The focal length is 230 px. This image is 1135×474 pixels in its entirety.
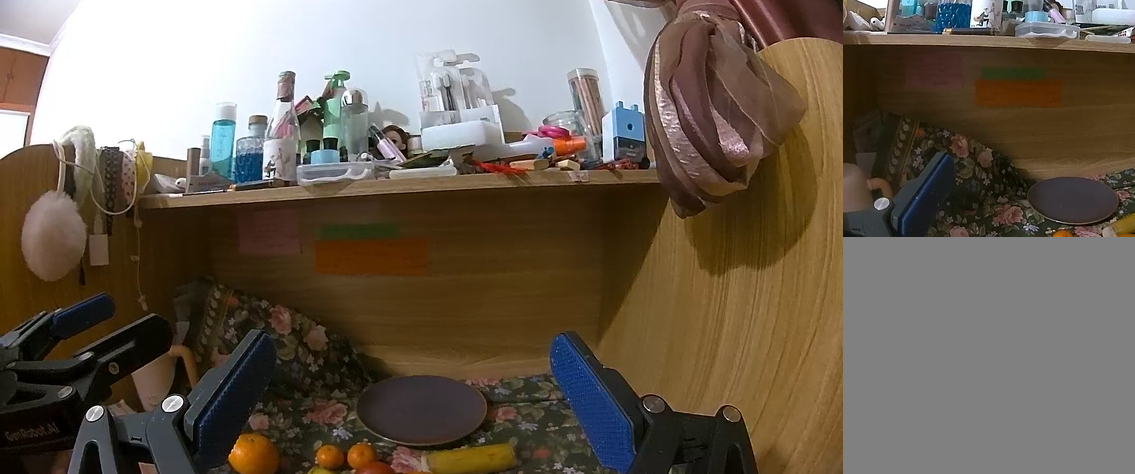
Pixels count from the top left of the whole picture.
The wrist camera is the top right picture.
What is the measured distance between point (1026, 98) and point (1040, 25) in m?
0.261

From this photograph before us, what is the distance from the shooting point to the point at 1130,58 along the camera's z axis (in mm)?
505

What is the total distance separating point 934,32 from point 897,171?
0.863 feet

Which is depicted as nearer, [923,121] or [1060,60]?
[1060,60]

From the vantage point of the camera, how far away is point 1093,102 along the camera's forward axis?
537mm

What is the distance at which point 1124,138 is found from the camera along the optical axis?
55.7 cm

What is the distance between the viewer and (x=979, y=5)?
32.6 centimetres

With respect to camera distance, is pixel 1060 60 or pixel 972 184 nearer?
pixel 972 184

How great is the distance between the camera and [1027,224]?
1.339 ft

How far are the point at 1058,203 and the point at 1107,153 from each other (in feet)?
0.709

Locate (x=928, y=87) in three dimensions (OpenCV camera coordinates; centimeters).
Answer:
(-14.8, -7.0, 54.7)

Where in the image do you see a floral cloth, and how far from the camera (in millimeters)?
(984, 207), 469 millimeters

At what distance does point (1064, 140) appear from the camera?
1.851 ft

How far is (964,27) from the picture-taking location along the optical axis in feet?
1.136

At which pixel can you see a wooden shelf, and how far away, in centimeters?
(1014, 40), 30.5 centimeters

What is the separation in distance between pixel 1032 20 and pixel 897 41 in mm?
203

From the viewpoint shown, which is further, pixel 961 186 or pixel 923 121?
pixel 923 121

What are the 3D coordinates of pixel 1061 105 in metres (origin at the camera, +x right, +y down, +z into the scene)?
(0.174, -0.032, 0.543)

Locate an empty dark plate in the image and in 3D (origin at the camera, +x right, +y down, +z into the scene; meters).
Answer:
(1073,200), at (0.176, 0.188, 0.473)

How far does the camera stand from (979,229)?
0.408m

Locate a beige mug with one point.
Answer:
(848, 188)
